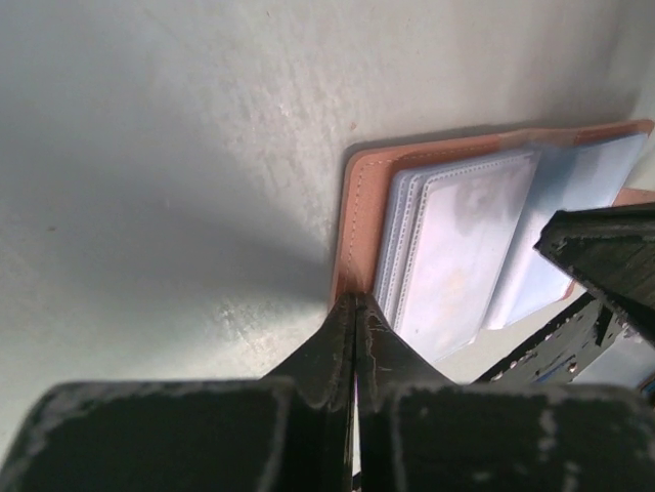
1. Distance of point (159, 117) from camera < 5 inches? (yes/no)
yes
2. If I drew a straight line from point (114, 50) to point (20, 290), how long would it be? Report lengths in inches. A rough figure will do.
approximately 2 inches
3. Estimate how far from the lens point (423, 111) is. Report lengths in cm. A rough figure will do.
approximately 13 centimetres
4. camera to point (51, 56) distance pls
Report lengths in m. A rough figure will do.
approximately 0.08 metres
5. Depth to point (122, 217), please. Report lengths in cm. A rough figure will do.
approximately 10 centimetres
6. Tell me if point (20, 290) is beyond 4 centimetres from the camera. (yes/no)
yes
